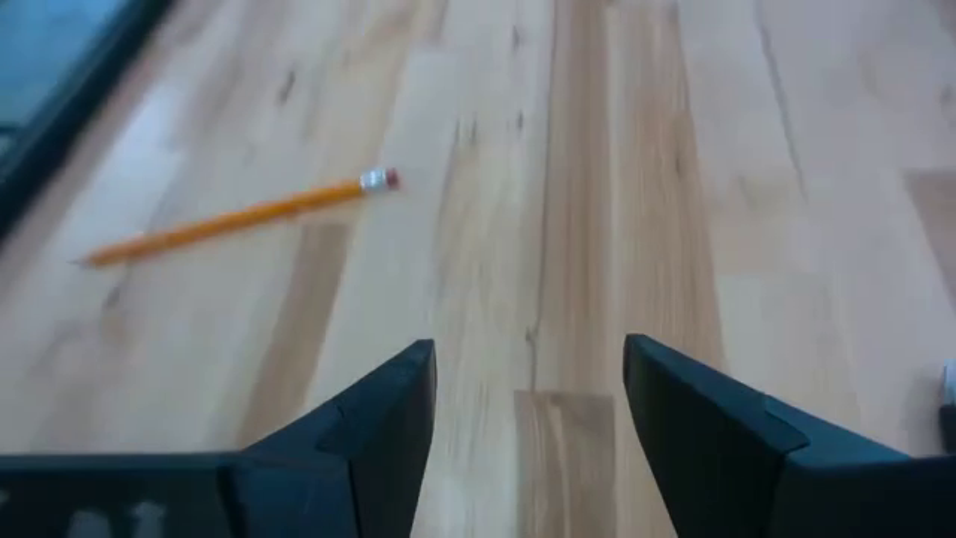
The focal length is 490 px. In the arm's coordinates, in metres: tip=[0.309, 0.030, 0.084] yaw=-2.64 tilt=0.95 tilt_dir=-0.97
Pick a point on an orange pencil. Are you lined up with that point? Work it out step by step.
Orange pencil: at (239, 220)
Where the gripper would land if lowered straight down: (544, 457)
Error right in the picture ≈ -0.158 m
Error up in the picture ≈ 0.128 m
Picture right, in the arm's axes = (cos(yaw), sin(yaw)) = (cos(-2.64), sin(-2.64)) = (-0.877, -0.481)
Picture up, in the arm's axes = (-sin(yaw), cos(yaw)) = (0.481, -0.877)
Move = error right · picture right + error up · picture up = -0.158 · (-0.877, -0.481) + 0.128 · (0.481, -0.877) = (0.200, -0.036) m
New position = tip + move = (0.309, 0.030) + (0.200, -0.036) = (0.509, -0.006) m
Length of the move = √(0.200² + (-0.036)²) = 0.203 m
Lined up (within 0.02 m)? 0.203 ≥ 0.02, so no
